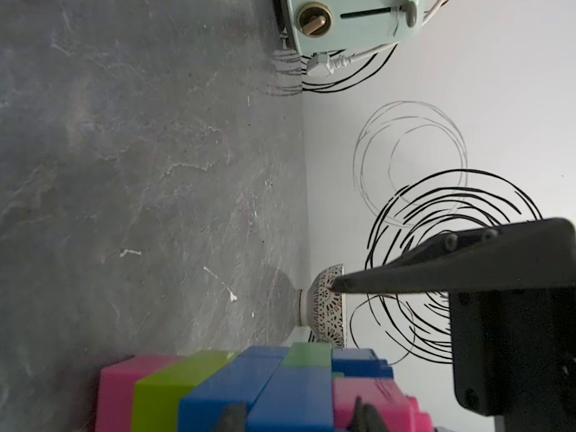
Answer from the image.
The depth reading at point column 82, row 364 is 14 centimetres.
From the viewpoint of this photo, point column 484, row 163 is 69 centimetres away.
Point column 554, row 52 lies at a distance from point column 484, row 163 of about 19 centimetres.
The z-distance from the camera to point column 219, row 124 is 27 centimetres.
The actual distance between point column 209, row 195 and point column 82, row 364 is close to 13 centimetres.
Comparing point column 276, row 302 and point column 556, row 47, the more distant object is point column 556, row 47.
